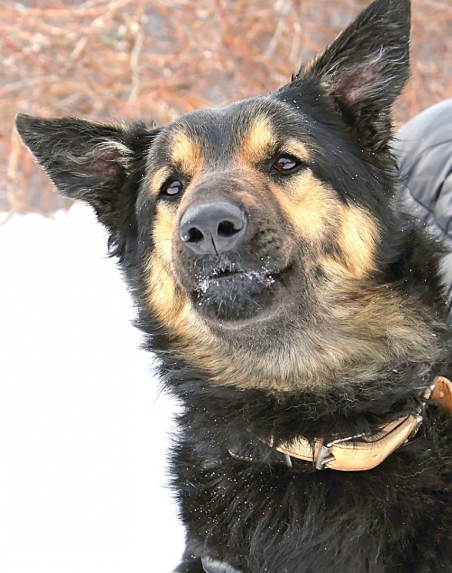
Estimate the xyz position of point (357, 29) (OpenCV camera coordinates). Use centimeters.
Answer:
(49, -96, 242)

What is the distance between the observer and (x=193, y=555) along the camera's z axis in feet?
8.06

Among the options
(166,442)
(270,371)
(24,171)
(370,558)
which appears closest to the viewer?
(370,558)

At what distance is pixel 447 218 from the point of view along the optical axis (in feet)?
10.3

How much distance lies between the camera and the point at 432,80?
7.66 meters

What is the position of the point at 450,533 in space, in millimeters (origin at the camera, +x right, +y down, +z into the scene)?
(698, 767, 2019)

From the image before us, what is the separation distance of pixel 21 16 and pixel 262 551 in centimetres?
664

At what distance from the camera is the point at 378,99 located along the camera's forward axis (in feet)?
8.22

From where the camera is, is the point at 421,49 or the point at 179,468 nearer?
the point at 179,468

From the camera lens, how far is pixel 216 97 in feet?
26.1

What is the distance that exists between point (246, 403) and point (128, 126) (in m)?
1.38

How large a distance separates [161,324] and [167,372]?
0.21m

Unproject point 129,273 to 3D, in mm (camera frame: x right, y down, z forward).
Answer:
(-430, -57, 2884)

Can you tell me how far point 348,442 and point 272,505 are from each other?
1.08ft

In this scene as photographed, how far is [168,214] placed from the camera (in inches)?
104

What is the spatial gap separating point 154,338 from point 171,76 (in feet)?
17.0

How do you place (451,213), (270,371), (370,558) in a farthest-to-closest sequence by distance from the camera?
(451,213)
(270,371)
(370,558)

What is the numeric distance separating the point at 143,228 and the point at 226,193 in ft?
2.22

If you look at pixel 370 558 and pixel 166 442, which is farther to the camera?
pixel 166 442

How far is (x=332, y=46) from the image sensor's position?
254 cm

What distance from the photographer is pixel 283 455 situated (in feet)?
7.26

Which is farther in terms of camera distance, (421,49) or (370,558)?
(421,49)

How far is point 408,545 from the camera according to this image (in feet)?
6.66
